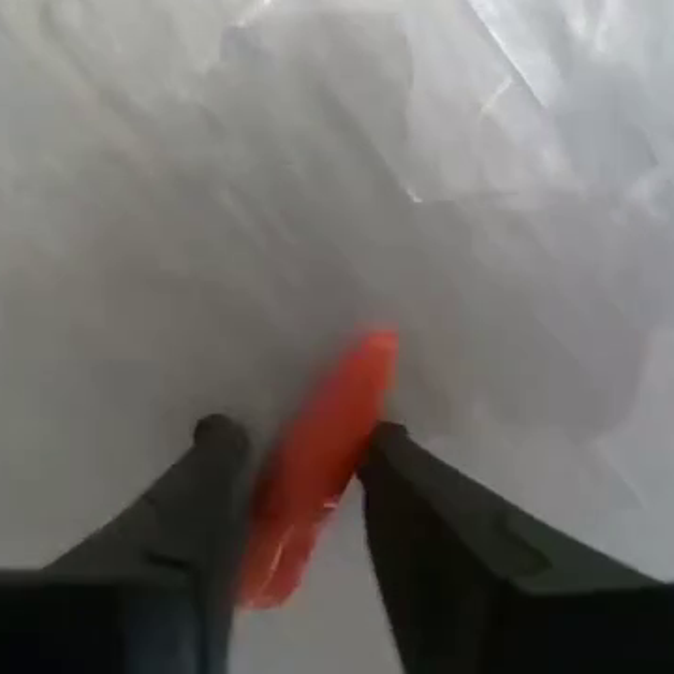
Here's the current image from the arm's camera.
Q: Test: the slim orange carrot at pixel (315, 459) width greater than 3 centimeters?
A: No
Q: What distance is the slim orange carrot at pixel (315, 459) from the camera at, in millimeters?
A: 97 millimeters
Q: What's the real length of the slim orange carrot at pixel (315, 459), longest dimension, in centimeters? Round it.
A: 5 centimeters
